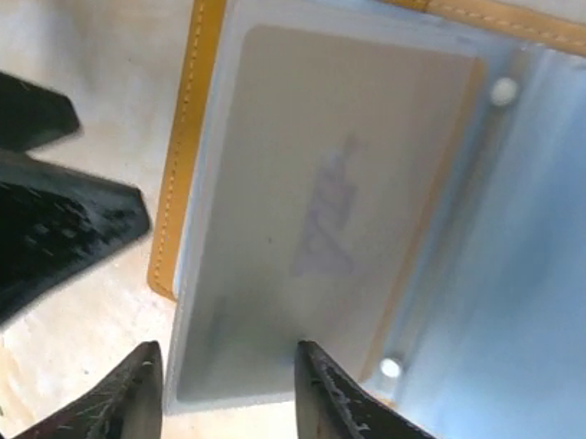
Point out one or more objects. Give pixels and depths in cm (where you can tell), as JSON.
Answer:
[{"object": "clear sleeve", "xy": [211, 323]}, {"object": "card", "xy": [312, 207], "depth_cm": 12.7}]

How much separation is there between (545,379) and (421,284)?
0.03m

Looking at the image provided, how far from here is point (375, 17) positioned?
12.6cm

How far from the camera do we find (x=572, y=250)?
0.13 meters

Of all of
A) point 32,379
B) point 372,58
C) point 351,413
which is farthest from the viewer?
point 32,379

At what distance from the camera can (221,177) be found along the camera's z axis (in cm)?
11.4

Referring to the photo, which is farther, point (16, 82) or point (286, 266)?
point (16, 82)

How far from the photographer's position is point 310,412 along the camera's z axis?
115 mm

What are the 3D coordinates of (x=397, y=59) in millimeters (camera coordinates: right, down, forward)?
(20, -30, 124)

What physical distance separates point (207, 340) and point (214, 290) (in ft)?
0.04

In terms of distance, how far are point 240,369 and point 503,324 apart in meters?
0.06

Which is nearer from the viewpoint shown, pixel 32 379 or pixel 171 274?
pixel 171 274

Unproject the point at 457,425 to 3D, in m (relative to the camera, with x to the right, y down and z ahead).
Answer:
(0.040, 0.051, 0.152)

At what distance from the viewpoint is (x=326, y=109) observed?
119mm

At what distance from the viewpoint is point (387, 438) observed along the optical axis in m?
0.09

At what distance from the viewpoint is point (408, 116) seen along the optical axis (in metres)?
0.13

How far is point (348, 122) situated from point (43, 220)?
0.06m

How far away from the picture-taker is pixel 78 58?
19.5 centimetres
